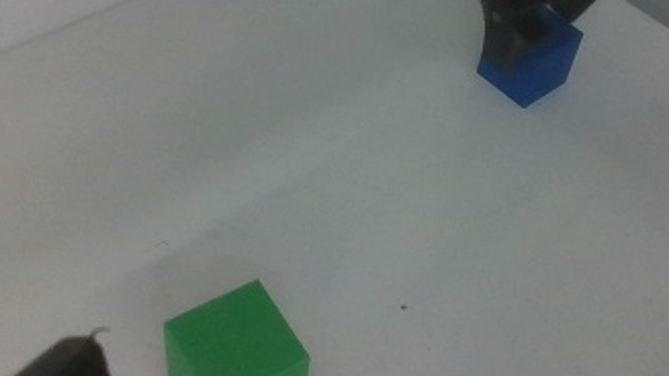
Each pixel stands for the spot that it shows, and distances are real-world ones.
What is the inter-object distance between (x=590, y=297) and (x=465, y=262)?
0.271 ft

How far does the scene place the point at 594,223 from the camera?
632 mm

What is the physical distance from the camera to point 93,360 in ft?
0.368

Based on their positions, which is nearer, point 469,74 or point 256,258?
point 256,258

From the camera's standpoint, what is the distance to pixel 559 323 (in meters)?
0.580

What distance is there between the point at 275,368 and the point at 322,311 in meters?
0.139

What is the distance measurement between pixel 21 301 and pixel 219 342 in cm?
18.9

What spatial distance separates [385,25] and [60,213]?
300 millimetres

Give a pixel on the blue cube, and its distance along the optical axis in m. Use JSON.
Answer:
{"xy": [532, 62], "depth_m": 0.656}

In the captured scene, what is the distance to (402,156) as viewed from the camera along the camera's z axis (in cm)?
65.9

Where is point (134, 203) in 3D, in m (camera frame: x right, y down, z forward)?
(-0.134, 0.010, 0.624)

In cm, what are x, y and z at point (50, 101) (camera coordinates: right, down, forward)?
(-20.6, -6.3, 68.0)

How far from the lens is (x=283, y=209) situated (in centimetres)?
62.3

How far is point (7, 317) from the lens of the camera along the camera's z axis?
0.562 metres

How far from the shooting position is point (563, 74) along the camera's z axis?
2.287 ft

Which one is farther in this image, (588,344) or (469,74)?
(469,74)

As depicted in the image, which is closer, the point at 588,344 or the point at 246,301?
the point at 246,301

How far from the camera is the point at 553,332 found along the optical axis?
57.7 cm
